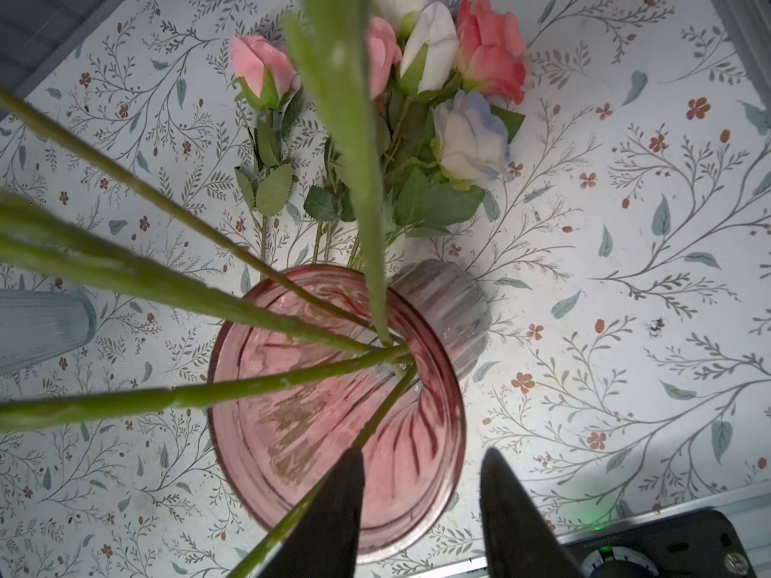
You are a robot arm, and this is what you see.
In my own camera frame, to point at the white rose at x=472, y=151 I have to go up.
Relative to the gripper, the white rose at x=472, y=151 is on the right.
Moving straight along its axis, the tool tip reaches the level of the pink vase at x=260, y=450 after 1.0 inches.
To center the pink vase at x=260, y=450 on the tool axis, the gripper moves 2.5 inches to the left and 1.1 inches down.
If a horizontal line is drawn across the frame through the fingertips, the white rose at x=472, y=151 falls above it.
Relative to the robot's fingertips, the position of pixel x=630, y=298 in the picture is higher.
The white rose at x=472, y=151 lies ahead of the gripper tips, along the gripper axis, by 8.1 inches.
